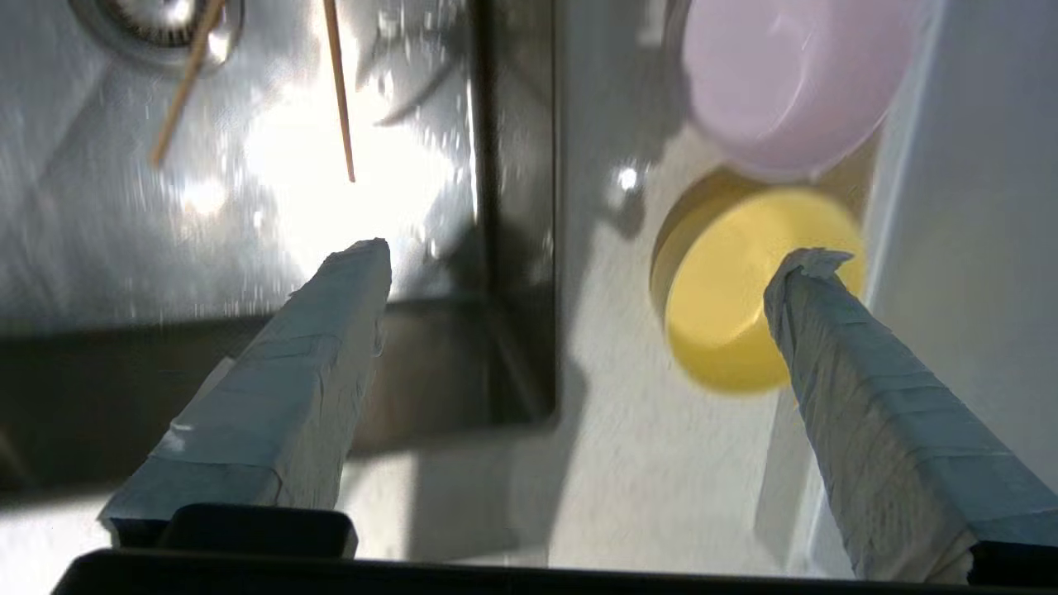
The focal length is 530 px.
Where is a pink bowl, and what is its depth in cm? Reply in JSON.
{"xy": [784, 75], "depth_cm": 28.7}
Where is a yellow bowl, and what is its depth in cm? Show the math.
Position in the image: (736, 289)
Opposite edges: (732, 396), (776, 184)
Size in the image = √((776 - 732)² + (396 - 184)²) = 217 px
True size ≈ 12.2 cm
Distance from the camera = focal length · true size / size in the image = 530 · 12.2 / 217 = 29.8 cm
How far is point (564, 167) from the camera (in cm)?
28.8
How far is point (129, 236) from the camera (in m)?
0.443
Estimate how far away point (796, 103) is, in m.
0.289
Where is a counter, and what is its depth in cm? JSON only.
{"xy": [627, 462], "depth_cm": 37.0}
